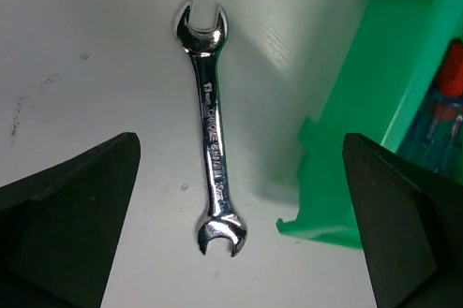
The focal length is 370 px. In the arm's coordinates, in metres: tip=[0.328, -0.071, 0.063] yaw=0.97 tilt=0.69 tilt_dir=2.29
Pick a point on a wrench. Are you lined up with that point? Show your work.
Wrench: pixel (221, 222)
Spot straight below the gripper: (222, 105)
Offset right in the picture ≈ -0.003 m
Offset up in the picture ≈ -0.076 m
Picture right, in the arm's axes = (cos(yaw), sin(yaw)) = (cos(0.97), sin(0.97)) = (0.565, 0.825)
Picture up, in the arm's axes = (-sin(yaw), cos(yaw)) = (-0.825, 0.565)
Move = offset right * picture right + offset up * picture up = -0.003 * (0.565, 0.825) + (-0.076) * (-0.825, 0.565) = (0.061, -0.045) m
New position = tip + move = (0.328, -0.071) + (0.061, -0.045) = (0.389, -0.116) m
Length of the move = sqrt(0.061^2 + (-0.045)^2) = 0.076 m
Lined up (within 0.02 m)? 0.076 >= 0.02, so no
